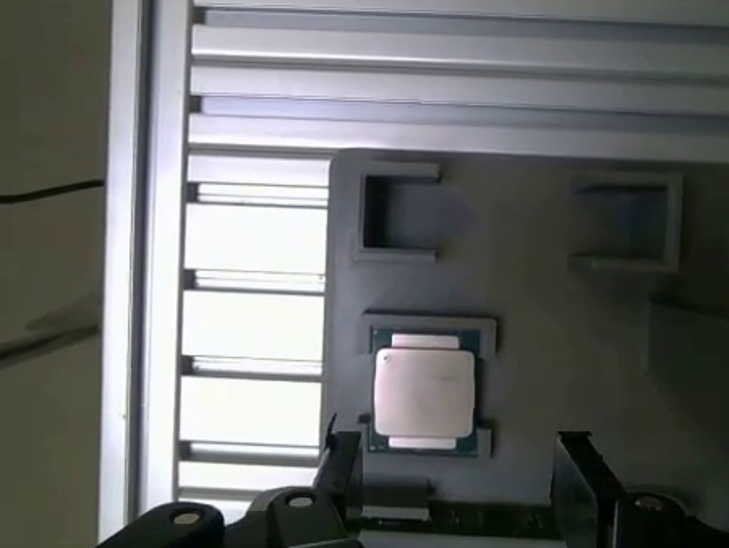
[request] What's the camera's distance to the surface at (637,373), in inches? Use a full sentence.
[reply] Relative to the camera, the surface at (637,373) sits at a depth of 11in.
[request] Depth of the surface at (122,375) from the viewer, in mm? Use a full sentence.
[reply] The estimated depth of the surface at (122,375) from the camera is 301mm.
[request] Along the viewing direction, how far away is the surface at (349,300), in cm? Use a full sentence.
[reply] The distance between the lens and the surface at (349,300) is 28cm.
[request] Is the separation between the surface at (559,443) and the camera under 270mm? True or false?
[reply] true
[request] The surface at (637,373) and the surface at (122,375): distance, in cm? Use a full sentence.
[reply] From the surface at (637,373) to the surface at (122,375) it is 23cm.
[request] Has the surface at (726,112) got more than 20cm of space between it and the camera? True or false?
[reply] true
